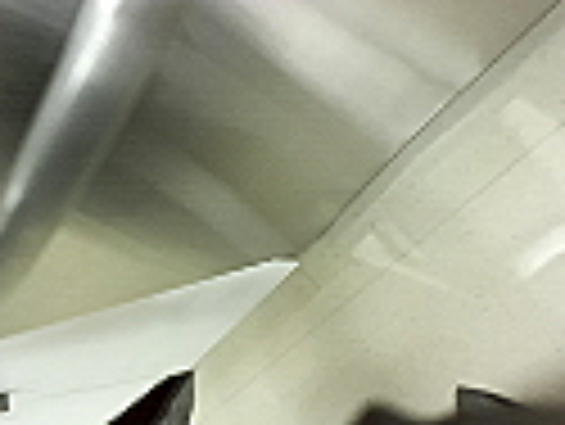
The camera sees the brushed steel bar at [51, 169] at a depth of 21.2 centimetres.
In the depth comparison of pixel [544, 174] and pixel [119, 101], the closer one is pixel [119, 101].
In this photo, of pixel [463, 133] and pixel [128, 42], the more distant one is pixel [463, 133].
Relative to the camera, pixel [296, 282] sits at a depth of 103.7 centimetres.
